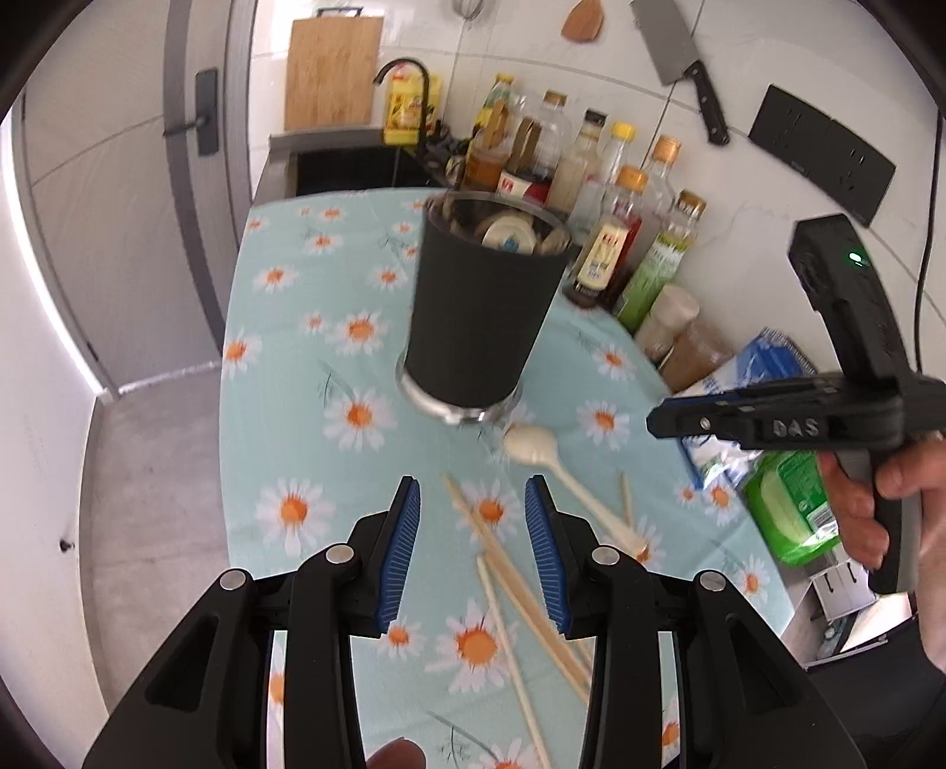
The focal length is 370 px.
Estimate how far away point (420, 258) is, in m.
0.233
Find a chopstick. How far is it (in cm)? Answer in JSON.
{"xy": [480, 564], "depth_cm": 24.0}
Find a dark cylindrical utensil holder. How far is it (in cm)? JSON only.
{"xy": [480, 300], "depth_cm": 22.4}
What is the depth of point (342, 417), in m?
0.293
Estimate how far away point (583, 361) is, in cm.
39.9
